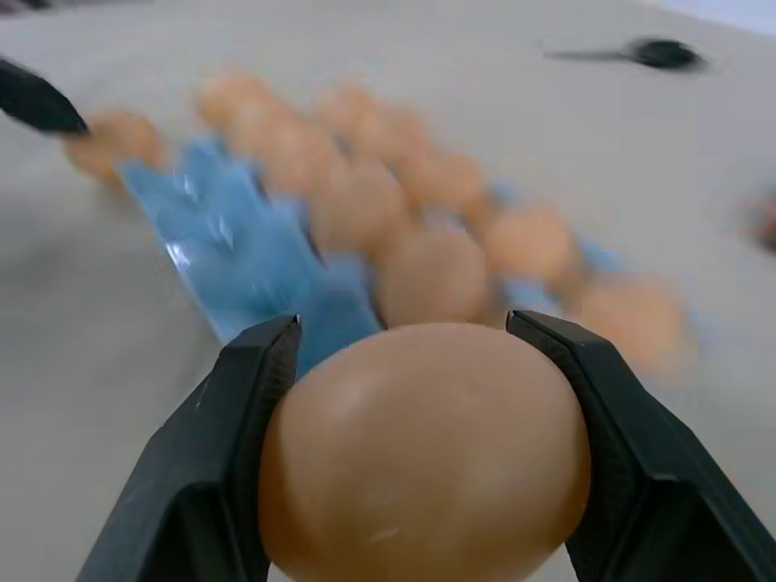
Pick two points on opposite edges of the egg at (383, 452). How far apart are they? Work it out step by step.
Real size ≈ 4.5 cm
Opposite edges: (262, 452), (588, 452)
Apparent size = 588 − 262 = 326 px
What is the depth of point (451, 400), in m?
0.064
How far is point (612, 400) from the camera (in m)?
0.066
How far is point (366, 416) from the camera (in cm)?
6.3
